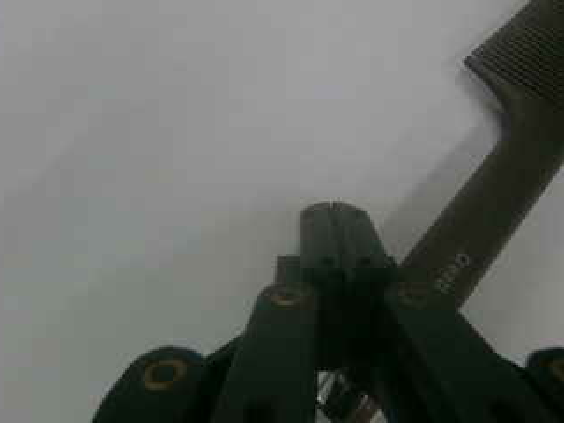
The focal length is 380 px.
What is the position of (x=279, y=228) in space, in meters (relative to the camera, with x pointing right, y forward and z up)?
(-0.001, 0.118, -0.005)

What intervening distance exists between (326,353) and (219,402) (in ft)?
0.111

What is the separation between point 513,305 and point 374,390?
0.065 metres

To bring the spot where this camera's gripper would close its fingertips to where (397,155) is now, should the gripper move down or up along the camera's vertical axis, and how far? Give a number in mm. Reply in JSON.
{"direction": "up", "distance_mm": 26}

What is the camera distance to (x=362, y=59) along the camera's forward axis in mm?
135

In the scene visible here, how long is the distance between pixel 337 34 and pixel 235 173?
6.4cm

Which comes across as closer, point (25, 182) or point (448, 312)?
point (448, 312)

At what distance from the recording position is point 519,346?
112mm

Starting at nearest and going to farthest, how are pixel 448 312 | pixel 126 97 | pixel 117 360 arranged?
pixel 448 312
pixel 117 360
pixel 126 97

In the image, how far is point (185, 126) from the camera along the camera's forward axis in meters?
0.125

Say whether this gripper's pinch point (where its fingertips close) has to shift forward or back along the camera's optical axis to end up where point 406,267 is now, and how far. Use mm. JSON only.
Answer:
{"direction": "back", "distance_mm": 23}

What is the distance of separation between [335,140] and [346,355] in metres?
0.073

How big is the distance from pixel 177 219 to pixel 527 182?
0.106 meters

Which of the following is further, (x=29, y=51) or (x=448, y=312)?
(x=29, y=51)

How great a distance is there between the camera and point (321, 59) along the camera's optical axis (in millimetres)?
134

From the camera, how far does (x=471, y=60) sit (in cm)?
13.1

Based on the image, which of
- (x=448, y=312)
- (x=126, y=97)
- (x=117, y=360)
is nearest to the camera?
(x=448, y=312)

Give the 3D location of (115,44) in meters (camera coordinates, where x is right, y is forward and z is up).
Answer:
(-0.057, 0.131, 0.057)

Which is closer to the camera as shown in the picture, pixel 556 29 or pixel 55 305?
pixel 55 305

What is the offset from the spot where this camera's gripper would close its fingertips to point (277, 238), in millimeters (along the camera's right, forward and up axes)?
(-14, 4, -1)

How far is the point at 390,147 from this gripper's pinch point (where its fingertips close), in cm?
4.0

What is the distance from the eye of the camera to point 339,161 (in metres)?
0.125

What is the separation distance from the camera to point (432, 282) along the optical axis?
0.281 ft

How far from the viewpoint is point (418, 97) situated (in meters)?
0.132

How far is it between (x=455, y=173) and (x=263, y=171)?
64mm

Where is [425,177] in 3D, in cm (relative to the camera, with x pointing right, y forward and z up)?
(4.7, 12.5, 1.1)

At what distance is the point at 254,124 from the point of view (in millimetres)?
127
